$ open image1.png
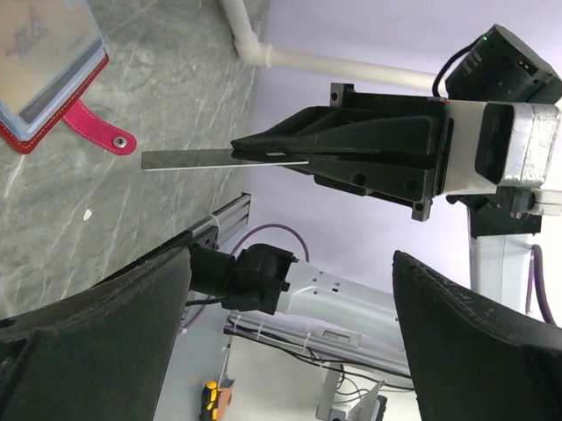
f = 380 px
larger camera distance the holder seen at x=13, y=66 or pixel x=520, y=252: Pixel x=520, y=252
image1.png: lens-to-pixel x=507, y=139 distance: 7.2 inches
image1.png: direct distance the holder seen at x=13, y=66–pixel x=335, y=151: 7.4 inches
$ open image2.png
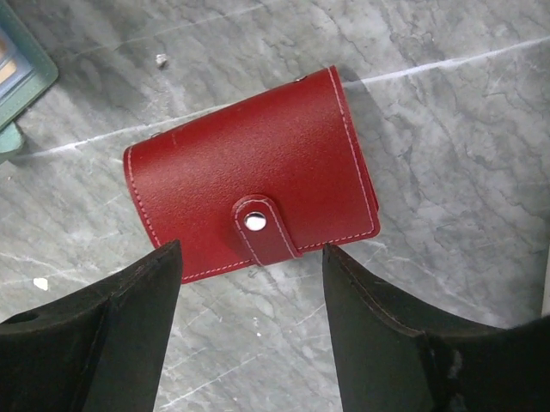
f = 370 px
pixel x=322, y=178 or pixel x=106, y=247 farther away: Pixel x=106, y=247
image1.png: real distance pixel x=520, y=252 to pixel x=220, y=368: 29.8 inches
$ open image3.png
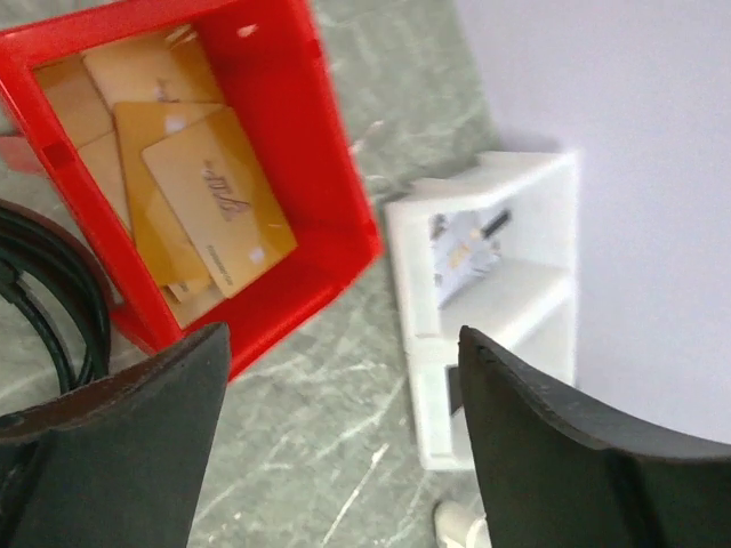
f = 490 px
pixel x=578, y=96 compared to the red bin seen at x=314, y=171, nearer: The red bin seen at x=314, y=171
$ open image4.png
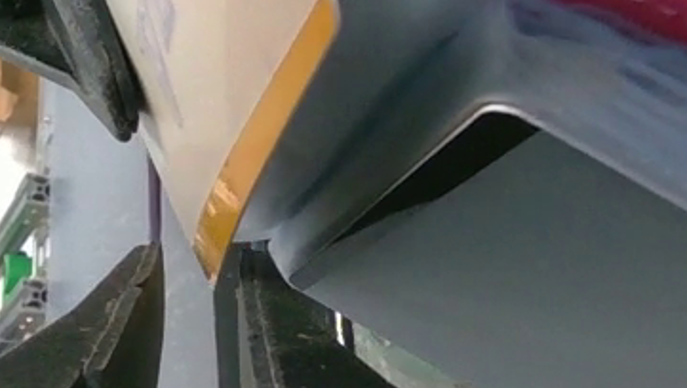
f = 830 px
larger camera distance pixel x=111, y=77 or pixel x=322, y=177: Pixel x=111, y=77
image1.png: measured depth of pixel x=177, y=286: 5.4 inches
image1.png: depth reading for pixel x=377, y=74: 20.8 inches
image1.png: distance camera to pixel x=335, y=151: 9.3 inches
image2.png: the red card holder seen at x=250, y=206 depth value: 6.4 inches
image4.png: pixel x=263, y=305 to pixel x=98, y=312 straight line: 0.9 inches
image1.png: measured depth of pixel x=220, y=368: 35.8 inches
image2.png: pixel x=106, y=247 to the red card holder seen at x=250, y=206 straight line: 4.1 inches
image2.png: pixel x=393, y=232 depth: 7.6 inches
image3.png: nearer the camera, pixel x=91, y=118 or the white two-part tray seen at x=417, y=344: Pixel x=91, y=118
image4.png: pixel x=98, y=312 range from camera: 4.1 inches
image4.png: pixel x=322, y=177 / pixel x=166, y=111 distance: 1.2 inches
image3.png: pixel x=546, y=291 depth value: 16.7 inches
